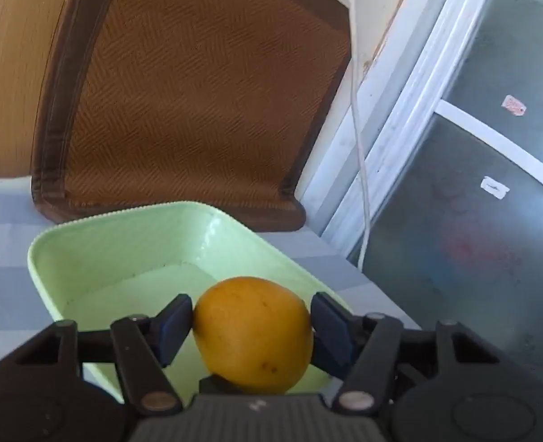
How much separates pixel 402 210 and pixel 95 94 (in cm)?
44.6

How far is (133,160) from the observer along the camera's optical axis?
0.343 meters

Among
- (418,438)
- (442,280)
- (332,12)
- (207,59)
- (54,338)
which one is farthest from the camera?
(442,280)

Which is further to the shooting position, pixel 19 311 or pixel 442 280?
pixel 442 280

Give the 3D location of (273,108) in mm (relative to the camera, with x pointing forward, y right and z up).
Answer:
(416, 3, 145)

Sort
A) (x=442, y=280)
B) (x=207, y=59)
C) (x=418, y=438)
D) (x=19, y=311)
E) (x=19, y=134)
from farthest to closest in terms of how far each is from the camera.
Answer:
(x=442, y=280), (x=207, y=59), (x=19, y=134), (x=19, y=311), (x=418, y=438)

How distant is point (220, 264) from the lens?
0.281m

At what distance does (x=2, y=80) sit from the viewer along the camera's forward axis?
210 millimetres

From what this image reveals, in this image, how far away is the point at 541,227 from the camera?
13.09 inches

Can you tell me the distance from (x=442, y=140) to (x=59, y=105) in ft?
1.595

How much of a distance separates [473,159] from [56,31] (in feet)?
1.690

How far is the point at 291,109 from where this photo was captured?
438 millimetres

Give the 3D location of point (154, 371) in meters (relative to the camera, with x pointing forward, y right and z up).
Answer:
(0.068, -0.027, -0.035)

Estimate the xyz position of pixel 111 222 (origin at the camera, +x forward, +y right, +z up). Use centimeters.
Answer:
(21.1, -11.0, -0.1)

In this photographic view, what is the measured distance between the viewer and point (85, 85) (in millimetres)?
259

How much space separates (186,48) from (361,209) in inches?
14.02

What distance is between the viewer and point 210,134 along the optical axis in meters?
0.380

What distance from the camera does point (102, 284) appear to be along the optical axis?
21.5 cm

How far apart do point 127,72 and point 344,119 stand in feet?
1.208

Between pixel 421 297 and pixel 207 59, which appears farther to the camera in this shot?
pixel 421 297

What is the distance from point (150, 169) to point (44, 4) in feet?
0.725

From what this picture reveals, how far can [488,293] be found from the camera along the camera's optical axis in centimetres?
39.0

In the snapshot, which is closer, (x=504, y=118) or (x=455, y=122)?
(x=504, y=118)
